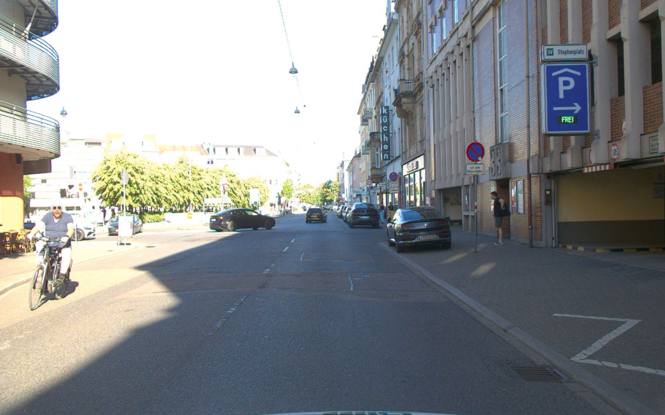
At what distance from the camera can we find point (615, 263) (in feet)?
39.8

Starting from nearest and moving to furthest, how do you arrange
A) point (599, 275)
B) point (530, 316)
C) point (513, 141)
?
1. point (530, 316)
2. point (599, 275)
3. point (513, 141)

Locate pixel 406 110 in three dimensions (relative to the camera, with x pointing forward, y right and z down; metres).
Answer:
(38.54, 4.71, -6.16)

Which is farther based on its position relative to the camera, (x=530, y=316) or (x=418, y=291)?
(x=418, y=291)

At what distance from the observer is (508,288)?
10127 mm

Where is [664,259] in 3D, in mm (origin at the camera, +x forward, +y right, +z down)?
(12242, 7150, 1154)

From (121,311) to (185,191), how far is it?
222ft

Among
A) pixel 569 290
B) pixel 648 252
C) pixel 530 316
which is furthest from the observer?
pixel 648 252

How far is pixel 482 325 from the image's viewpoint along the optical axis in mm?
7490

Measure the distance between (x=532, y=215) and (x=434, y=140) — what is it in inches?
581

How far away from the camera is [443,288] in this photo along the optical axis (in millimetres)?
10923

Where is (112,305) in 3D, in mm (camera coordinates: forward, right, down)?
(9467, -3824, 1638)

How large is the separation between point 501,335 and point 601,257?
778 cm

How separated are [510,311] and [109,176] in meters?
50.5

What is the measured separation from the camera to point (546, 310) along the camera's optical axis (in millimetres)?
8040

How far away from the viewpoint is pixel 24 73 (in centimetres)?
2223

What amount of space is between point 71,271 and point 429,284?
6.87 metres

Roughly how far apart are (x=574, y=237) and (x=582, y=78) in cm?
581

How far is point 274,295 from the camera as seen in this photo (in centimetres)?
967

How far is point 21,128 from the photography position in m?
20.3

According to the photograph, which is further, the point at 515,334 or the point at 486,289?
the point at 486,289

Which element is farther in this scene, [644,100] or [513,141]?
[513,141]

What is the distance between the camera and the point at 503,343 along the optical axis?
21.6 feet
